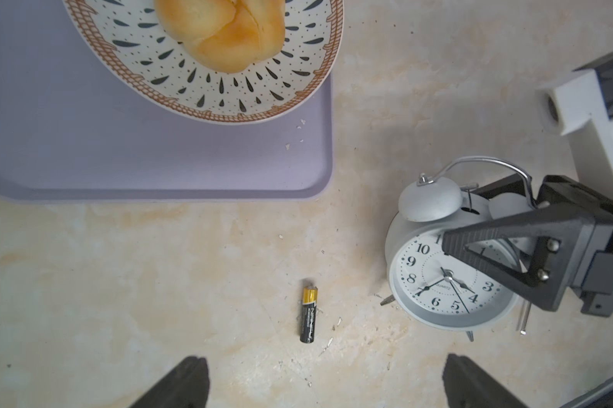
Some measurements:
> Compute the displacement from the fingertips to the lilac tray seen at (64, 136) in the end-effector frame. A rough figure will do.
19 centimeters to the left, then 5 centimeters up, then 13 centimeters forward.
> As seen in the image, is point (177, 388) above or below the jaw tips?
Below.
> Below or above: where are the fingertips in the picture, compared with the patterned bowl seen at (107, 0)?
Below.
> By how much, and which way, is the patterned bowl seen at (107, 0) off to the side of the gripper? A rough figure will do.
15 centimeters to the left.
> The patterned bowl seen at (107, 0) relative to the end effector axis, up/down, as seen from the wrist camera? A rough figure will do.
13 centimeters up.
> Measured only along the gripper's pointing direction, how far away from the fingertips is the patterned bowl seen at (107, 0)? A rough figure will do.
17 centimeters.
